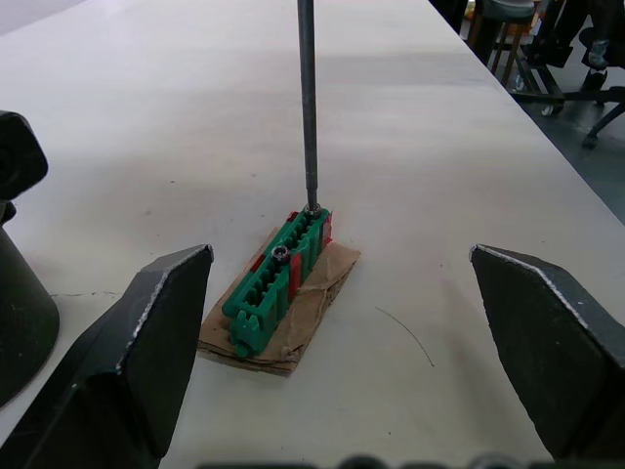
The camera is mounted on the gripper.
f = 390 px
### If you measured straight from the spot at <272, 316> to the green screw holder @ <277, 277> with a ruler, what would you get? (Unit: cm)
1.0 centimeters

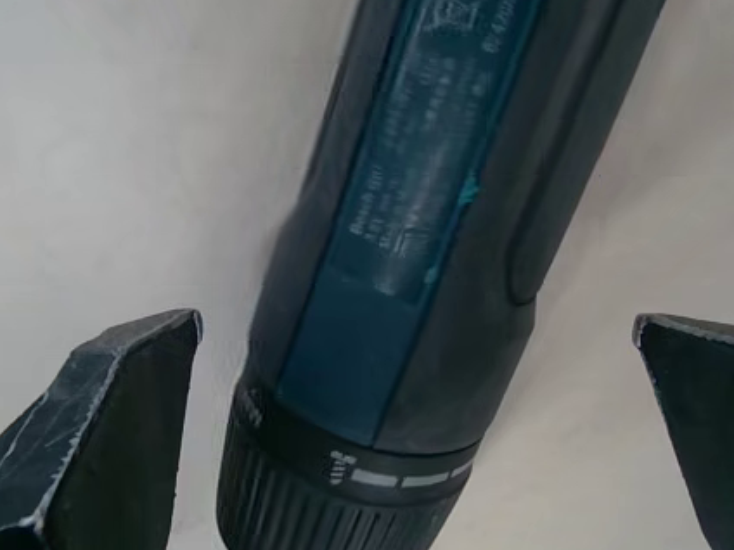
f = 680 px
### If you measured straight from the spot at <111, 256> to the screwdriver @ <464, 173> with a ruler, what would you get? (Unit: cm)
7.9 centimeters

